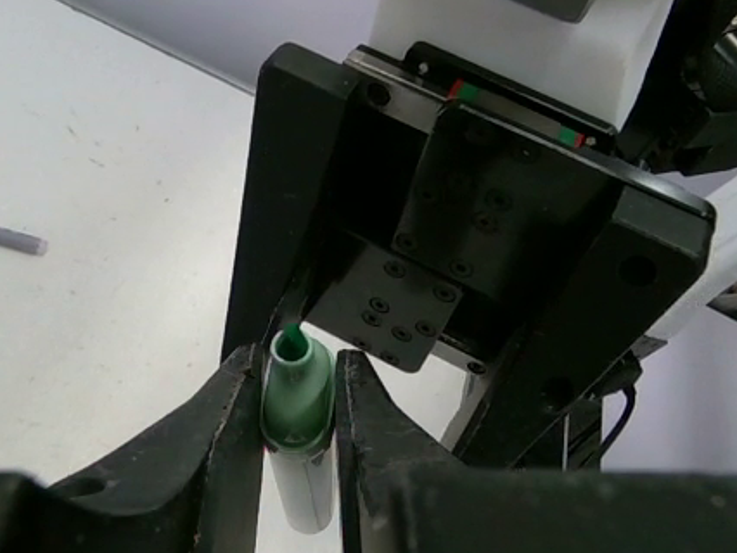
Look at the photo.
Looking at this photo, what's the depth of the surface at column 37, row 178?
approx. 542 mm
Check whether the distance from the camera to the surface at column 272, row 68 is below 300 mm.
yes
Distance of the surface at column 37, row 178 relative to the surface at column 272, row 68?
approx. 477 mm
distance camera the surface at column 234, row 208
approx. 609 mm
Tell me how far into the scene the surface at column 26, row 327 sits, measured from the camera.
approx. 459 mm
